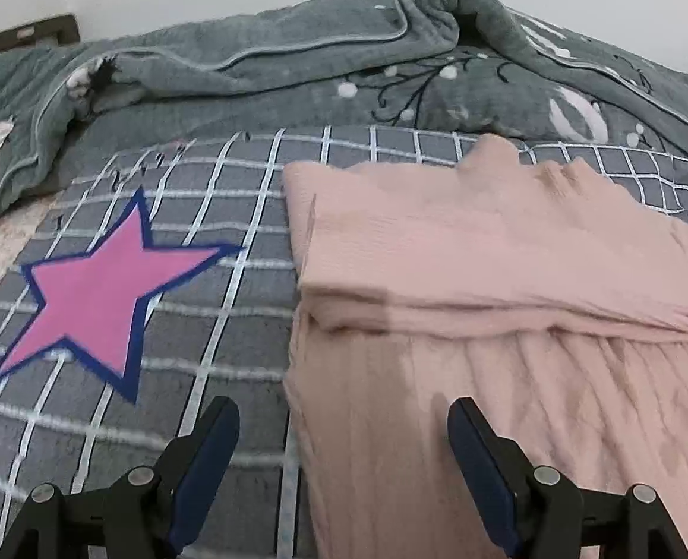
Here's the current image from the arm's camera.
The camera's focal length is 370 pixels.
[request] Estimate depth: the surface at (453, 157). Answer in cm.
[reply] Approximately 32.2 centimetres
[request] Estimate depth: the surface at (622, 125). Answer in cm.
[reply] Approximately 33.0 centimetres
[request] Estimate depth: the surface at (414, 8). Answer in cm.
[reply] Approximately 32.5 centimetres
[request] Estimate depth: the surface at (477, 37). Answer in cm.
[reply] Approximately 34.9 centimetres
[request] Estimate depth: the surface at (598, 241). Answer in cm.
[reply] Approximately 20.2 centimetres
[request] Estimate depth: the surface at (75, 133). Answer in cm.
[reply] Approximately 33.1 centimetres
